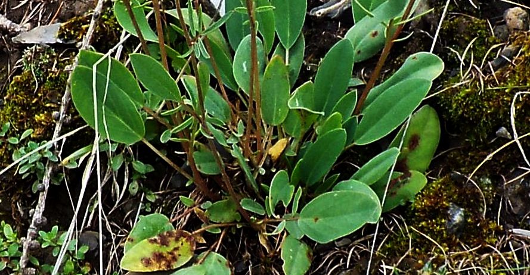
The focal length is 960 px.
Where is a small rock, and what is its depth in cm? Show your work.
Position in the image: (455, 219)
Endpoints: (454, 234), (456, 205)
Size in the image = sqrt((456 - 454)^2 + (234 - 205)^2) = 29 px
Physical size ≈ 1.4 cm
Depth = focal length * physical size / size in the image = 960 * 1.4 / 29 = 46.3 cm
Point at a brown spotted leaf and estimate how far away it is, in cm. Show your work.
Position in the image: (160, 252)
Endpoints: (120, 265), (194, 241)
Size in the image = sqrt((194 - 120)^2 + (265 - 241)^2) = 78 px
Physical size ≈ 3.7 cm
Depth = focal length * physical size / size in the image = 960 * 3.7 / 78 = 45.5 cm
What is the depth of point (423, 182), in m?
0.46
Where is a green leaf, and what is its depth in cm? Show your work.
Position in the image: (108, 98)
Endpoints: (80, 53), (137, 141)
Size in the image = sqrt((137 - 80)^2 + (141 - 53)^2) = 105 px
Physical size ≈ 4.8 cm
Depth = focal length * physical size / size in the image = 960 * 4.8 / 105 = 43.9 cm
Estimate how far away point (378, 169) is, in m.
0.45
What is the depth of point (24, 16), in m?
0.56
